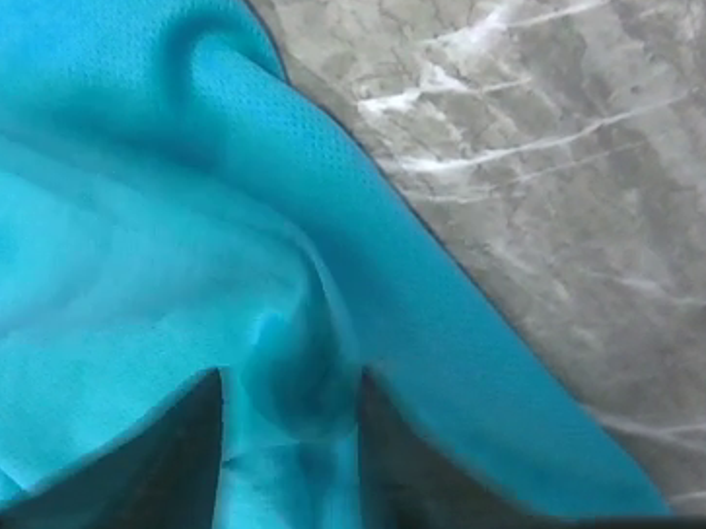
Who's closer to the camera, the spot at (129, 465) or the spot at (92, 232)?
spot at (129, 465)
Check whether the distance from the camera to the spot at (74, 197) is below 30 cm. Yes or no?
yes
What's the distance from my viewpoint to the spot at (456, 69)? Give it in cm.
15.9
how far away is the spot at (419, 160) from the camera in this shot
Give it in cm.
16.7
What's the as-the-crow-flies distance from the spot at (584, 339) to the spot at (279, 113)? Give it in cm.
8.6
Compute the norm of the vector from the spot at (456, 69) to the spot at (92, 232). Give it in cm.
8.5
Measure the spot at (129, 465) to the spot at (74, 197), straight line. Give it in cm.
8.7
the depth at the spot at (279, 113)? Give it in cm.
16.1
